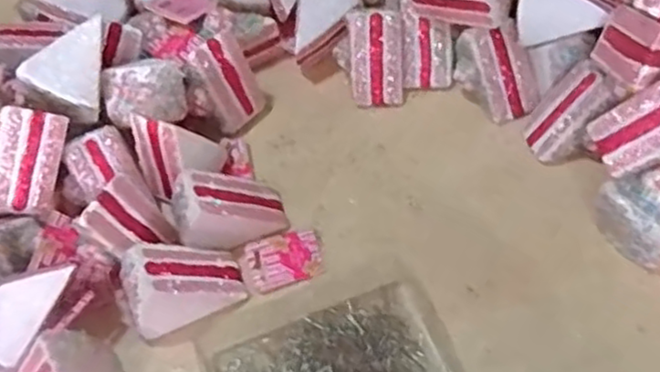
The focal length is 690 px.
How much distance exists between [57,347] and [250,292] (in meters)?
0.15

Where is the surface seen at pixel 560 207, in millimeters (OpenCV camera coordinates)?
(204, 19, 594)

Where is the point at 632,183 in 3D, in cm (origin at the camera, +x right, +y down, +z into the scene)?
(24.2, -0.2, 53.4)

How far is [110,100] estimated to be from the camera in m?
0.65

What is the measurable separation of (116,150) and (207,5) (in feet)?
0.60

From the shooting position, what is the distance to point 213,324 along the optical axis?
575mm

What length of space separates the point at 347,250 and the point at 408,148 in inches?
5.06

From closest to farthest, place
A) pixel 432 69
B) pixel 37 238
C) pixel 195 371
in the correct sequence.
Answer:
pixel 195 371 < pixel 37 238 < pixel 432 69

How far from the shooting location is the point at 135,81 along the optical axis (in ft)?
2.13

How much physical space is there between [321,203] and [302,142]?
8.2cm

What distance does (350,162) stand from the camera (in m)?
0.66

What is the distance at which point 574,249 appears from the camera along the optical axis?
56.6 cm

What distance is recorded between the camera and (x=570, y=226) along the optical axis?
22.88 inches

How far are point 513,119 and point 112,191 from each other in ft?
1.21

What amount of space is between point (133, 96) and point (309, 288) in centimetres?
24.4

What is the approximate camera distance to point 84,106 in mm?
625

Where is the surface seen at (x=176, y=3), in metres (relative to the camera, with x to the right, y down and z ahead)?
(-0.156, -0.187, 0.727)

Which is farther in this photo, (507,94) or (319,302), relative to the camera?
(507,94)

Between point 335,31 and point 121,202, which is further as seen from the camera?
point 335,31

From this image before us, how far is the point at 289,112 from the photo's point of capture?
28.14 inches

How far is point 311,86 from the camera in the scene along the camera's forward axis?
2.389 ft

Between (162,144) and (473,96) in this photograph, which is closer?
(162,144)

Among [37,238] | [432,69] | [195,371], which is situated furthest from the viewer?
[432,69]
